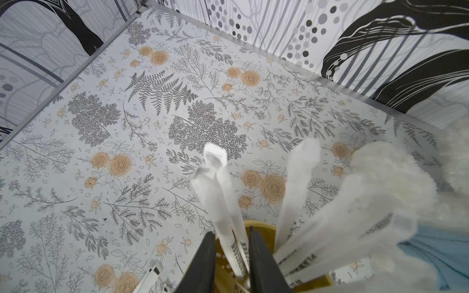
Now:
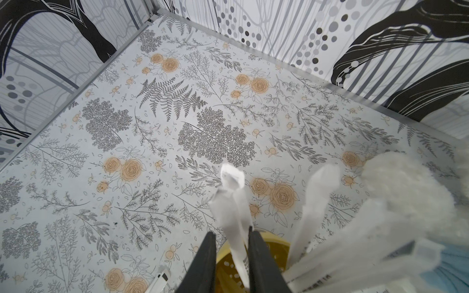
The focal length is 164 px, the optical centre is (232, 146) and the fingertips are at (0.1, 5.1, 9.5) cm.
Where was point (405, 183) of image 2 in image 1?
[391, 170]
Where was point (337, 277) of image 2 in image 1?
[322, 255]
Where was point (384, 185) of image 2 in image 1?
[371, 173]
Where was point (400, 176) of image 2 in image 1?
[386, 164]
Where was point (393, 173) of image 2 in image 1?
[380, 161]
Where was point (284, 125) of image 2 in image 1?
[275, 117]
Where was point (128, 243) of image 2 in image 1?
[118, 239]
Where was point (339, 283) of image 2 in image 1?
[324, 262]
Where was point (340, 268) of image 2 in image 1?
[324, 246]
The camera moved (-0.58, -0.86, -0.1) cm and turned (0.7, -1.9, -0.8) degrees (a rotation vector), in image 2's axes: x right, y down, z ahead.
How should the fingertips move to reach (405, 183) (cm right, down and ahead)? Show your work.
In image 1: (391, 170)
Lens distortion: small
Corrected for the turn = (391, 170) rotated by (-0.7, 1.9, 0.8) degrees = (402, 175)
Disparity in y = 175 − 183 = -8 px, too small to triangulate
Estimated depth ≈ 21.6 cm
Right of the camera ≈ 22.9 cm
Down from the camera ≈ 4.5 cm
From the fingertips = (right, down, depth) − fingertips = (22.9, 4.5, 21.6) − (0.1, 5.1, 9.5) = (22.8, -0.6, 12.1) cm
Between the fingers? no
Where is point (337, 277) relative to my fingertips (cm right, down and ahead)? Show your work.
In image 1: (322, 255)
Lens distortion: small, but non-square pixels can throw off triangulation
Estimated depth ≈ 8.8 cm
Right of the camera ≈ 5.7 cm
Down from the camera ≈ 6.5 cm
From the fingertips = (right, down, depth) − fingertips = (5.7, 6.5, 8.8) − (0.1, 5.1, 9.5) = (5.6, 1.4, -0.7) cm
Between the fingers? no
